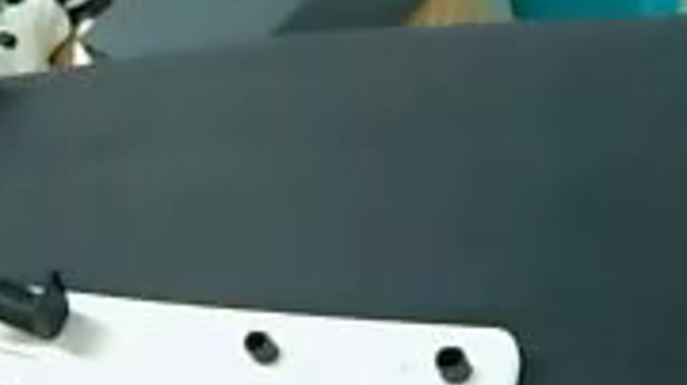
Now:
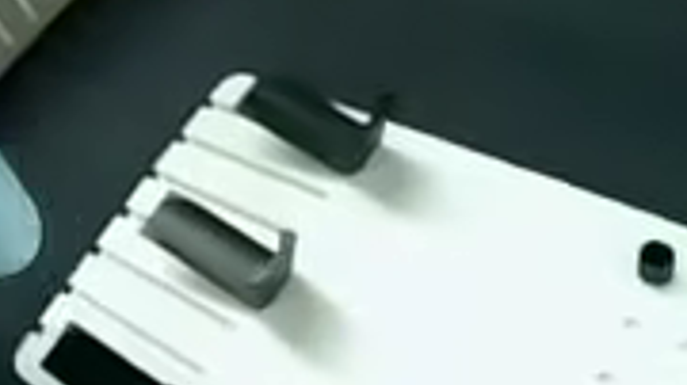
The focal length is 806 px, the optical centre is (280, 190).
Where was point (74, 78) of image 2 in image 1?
out of view
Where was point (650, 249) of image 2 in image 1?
[252, 338]
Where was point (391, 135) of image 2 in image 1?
[76, 302]
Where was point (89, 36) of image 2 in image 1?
out of view
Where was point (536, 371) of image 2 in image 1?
out of view
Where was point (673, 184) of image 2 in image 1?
[287, 284]
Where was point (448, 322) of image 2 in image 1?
out of view
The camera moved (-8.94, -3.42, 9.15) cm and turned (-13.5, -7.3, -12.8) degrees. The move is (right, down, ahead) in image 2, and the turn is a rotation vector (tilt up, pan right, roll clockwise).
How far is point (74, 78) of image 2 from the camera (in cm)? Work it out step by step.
In image 1: out of view, so can't triangulate
Depth ~ 41.0 cm
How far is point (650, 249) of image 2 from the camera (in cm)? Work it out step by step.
In image 1: (252, 338)
Lens distortion: too large to triangulate
Depth ~ 23.0 cm
